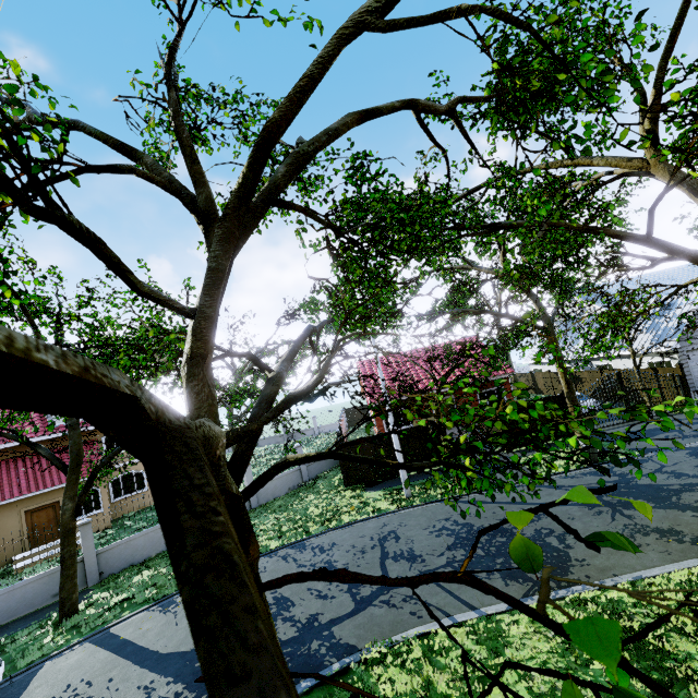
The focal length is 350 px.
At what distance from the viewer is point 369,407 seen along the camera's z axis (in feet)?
15.4

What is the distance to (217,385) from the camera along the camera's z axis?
17.5 m

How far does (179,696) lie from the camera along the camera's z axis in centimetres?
759

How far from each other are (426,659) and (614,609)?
401 cm

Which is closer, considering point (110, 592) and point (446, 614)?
point (446, 614)

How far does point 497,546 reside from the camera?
10578 millimetres

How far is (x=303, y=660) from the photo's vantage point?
7.84 m

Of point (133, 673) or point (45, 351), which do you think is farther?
point (133, 673)

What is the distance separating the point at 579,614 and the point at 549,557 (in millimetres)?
2307

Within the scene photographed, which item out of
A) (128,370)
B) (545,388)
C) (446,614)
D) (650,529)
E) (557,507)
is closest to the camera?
(128,370)

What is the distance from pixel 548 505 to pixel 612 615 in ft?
29.9

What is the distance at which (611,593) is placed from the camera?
7660 mm

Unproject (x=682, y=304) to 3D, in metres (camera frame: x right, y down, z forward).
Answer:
(21.67, -2.87, 22.70)

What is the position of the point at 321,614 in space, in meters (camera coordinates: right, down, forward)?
(-0.74, 7.04, 9.26)

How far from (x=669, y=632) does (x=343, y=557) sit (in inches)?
333

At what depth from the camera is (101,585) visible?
13.8m

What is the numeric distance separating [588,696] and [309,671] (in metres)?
5.25

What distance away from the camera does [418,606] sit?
8.73 meters

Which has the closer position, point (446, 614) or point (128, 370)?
point (128, 370)

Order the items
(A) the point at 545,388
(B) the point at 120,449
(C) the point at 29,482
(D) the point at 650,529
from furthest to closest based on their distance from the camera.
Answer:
(A) the point at 545,388, (C) the point at 29,482, (B) the point at 120,449, (D) the point at 650,529

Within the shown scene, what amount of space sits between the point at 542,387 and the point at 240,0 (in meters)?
36.8

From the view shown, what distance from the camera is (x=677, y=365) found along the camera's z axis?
770 inches

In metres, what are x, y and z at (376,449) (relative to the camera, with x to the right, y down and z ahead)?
(1.54, 5.57, 19.28)
